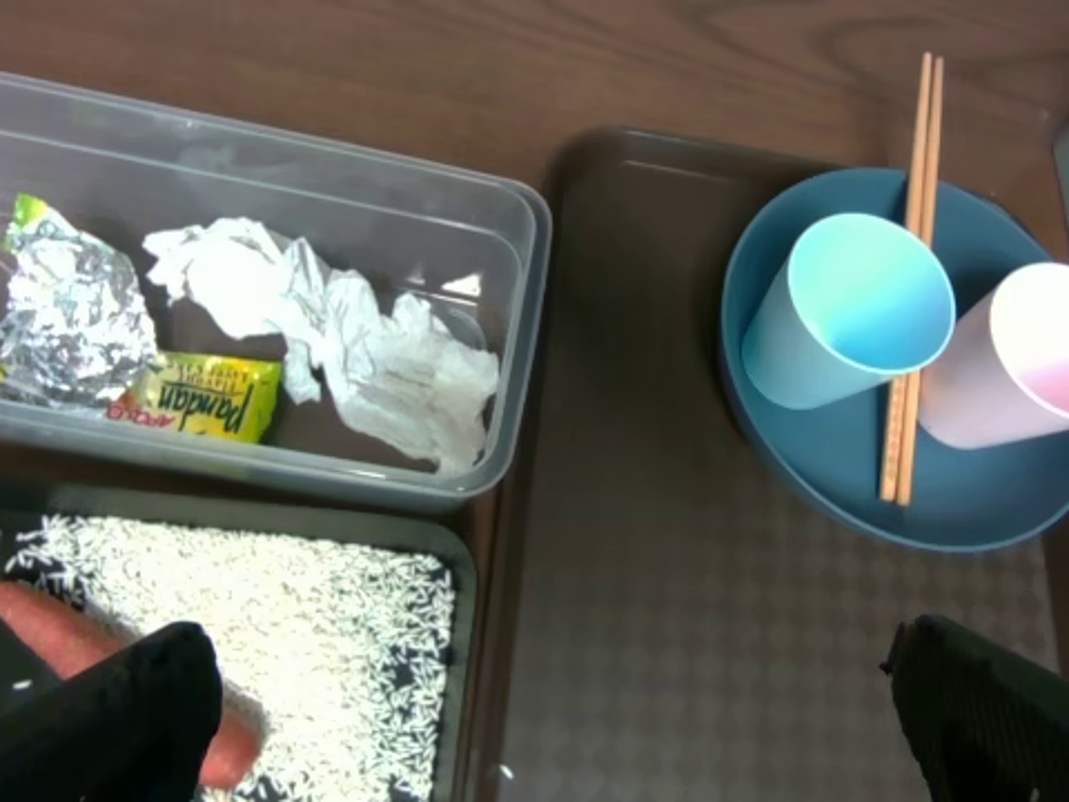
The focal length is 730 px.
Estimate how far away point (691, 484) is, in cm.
36.3
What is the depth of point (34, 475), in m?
0.326
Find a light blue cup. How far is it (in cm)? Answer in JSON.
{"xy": [854, 319], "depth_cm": 36.1}
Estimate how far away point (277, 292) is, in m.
0.328
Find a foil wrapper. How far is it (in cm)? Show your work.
Position in the image: (79, 326)
Endpoints: (10, 300), (146, 312)
Size in pixels = √((146 - 10)² + (312 - 300)²) = 137 px
Physical size ≈ 6.0 cm
Depth = focal length × physical size / size in pixels = 730 × 6.0 / 137 = 32.0 cm
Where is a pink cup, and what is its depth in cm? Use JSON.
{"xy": [1043, 368], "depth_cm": 35.8}
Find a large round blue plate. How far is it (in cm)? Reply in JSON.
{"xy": [994, 493], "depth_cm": 36.0}
